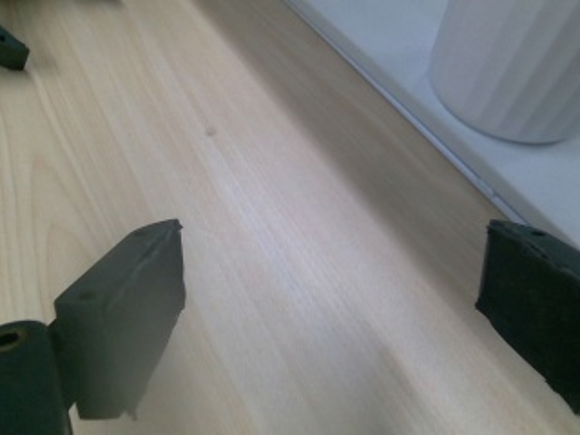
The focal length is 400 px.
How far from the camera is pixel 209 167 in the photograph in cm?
18.7

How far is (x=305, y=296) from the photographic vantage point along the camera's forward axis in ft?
0.501

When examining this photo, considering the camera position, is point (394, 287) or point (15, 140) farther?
point (15, 140)

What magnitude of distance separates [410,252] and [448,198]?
0.118 feet

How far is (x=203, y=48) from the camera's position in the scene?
237 millimetres

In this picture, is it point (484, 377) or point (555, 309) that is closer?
point (555, 309)

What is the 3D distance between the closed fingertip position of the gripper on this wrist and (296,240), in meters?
0.054

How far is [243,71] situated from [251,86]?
13 mm

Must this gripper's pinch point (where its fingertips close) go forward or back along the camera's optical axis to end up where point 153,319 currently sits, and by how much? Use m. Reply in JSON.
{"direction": "back", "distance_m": 0.033}

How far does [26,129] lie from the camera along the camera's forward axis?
19.8 centimetres

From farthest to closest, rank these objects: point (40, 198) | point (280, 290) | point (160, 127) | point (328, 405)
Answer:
point (160, 127) > point (40, 198) > point (280, 290) > point (328, 405)

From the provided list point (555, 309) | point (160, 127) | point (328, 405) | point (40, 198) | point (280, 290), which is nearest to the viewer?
point (555, 309)

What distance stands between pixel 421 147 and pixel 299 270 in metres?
0.091

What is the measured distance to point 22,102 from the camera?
0.685 ft

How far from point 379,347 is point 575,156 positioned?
0.414ft

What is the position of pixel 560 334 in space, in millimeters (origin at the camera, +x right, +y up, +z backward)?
(50, -21, -71)

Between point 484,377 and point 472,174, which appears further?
point 472,174

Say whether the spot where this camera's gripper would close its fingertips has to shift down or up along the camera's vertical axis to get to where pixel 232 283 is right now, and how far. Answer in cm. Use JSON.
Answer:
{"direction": "down", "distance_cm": 2.0}

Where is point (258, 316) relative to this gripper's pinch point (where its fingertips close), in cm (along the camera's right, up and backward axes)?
(-2.3, -3.1, -3.6)

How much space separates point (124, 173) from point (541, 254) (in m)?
0.168

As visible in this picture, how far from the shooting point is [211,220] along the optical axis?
171 millimetres

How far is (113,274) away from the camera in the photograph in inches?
2.81

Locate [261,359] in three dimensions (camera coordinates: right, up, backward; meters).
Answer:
(-0.010, -0.050, -0.140)

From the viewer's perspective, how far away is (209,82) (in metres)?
0.220

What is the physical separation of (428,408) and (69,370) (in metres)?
0.113

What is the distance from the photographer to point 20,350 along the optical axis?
2.26 inches

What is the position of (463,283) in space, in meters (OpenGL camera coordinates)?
(0.069, -0.026, -0.156)
